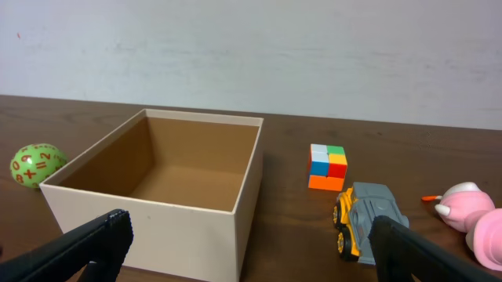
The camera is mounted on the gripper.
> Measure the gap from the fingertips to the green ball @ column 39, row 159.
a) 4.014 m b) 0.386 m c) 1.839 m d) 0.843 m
b) 0.386 m
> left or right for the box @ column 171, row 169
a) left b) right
a) left
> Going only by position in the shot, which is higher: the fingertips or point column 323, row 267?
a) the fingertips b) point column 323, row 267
a) the fingertips
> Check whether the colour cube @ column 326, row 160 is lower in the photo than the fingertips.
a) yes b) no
b) no
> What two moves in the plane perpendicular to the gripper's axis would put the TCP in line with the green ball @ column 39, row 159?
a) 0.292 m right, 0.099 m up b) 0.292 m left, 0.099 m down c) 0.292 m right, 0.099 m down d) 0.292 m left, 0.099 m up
b) 0.292 m left, 0.099 m down
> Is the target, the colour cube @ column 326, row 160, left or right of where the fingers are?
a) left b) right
b) right
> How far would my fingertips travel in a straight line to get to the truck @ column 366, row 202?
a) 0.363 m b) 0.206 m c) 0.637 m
b) 0.206 m
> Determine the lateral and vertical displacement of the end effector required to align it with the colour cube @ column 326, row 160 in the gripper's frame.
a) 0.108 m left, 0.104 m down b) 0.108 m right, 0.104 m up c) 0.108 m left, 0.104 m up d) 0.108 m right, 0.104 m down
d) 0.108 m right, 0.104 m down
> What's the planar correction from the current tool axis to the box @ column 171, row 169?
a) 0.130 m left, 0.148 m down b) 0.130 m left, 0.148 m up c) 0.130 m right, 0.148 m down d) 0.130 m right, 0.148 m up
a) 0.130 m left, 0.148 m down
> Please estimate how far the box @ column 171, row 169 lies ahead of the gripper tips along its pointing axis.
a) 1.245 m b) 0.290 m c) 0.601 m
b) 0.290 m
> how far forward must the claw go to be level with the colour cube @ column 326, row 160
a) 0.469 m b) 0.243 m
b) 0.243 m
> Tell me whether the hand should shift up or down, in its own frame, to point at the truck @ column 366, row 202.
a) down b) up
a) down
